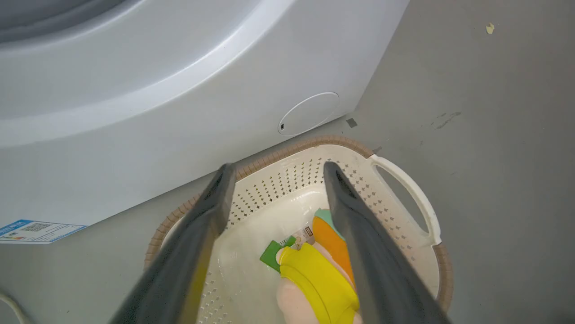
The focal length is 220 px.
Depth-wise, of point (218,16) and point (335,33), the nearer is point (218,16).
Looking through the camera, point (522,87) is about 494mm away.
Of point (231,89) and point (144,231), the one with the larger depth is point (144,231).
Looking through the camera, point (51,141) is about 193mm away.
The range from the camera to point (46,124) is 187mm.
